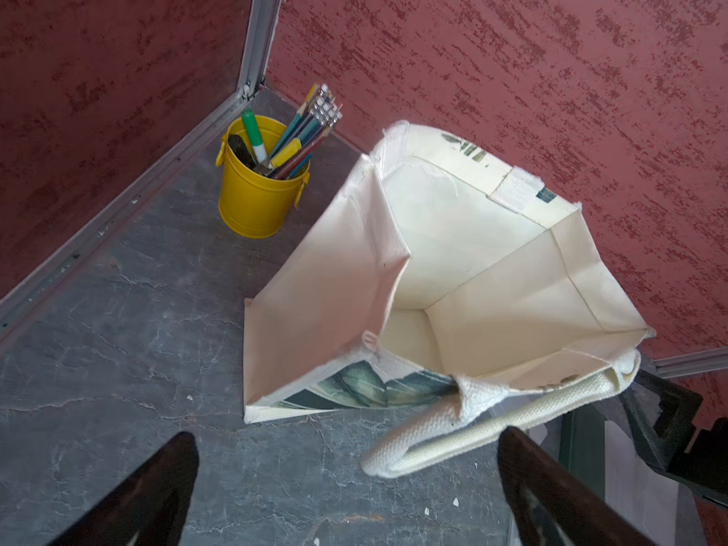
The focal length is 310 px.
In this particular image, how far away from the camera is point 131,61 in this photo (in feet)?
0.996

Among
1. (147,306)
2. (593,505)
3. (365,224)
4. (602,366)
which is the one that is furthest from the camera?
(147,306)

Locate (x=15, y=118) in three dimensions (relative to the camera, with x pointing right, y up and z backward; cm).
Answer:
(-27.6, 11.4, -22.6)

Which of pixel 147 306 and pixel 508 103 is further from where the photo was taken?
pixel 508 103

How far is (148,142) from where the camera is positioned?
15.83 inches

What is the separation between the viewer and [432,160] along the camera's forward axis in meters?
0.274

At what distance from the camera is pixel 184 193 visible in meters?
0.394

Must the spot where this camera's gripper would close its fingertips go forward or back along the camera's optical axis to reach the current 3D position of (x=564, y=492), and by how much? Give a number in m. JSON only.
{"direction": "back", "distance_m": 0.024}

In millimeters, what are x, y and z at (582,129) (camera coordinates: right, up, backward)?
(349, 216, -510)

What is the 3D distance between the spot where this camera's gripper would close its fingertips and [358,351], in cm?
5.8

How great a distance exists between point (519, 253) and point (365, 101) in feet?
1.294

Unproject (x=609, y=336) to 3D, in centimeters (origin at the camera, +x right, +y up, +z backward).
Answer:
(21.6, -5.2, -28.4)

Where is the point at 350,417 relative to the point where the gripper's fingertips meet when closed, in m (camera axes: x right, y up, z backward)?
(-0.013, -0.118, -0.285)

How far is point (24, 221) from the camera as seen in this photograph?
0.278 metres

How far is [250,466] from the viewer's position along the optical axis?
30.9 cm

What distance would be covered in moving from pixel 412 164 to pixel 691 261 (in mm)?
692

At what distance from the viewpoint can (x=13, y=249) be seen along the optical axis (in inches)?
11.04

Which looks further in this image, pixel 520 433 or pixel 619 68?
pixel 619 68

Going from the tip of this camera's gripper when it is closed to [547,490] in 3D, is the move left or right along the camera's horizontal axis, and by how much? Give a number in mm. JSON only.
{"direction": "right", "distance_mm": 49}

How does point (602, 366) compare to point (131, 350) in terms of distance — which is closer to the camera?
point (602, 366)

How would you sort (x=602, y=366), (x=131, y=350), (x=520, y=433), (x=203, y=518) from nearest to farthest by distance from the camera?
(x=520, y=433) < (x=602, y=366) < (x=203, y=518) < (x=131, y=350)

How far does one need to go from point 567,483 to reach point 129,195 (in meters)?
0.519

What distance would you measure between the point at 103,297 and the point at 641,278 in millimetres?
942

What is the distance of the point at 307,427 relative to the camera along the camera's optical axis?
35.2 centimetres

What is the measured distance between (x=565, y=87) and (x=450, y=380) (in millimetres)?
517

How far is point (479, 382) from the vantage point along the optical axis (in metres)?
0.158

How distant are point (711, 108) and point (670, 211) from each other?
173mm
